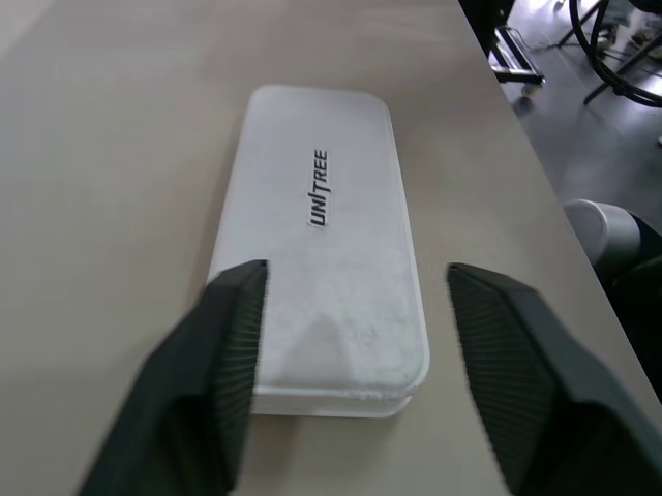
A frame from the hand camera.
The black UNITREE lettering at x=319, y=186 is at a depth of 7.2 inches.
The point at x=288, y=266 lies at roughly 6.0 inches from the camera.
Judging by eye, the point at x=481, y=297 is 3.2 inches from the camera.
Of the two, the point at x=252, y=331 and the point at x=374, y=425, the one nearest the camera is the point at x=252, y=331.
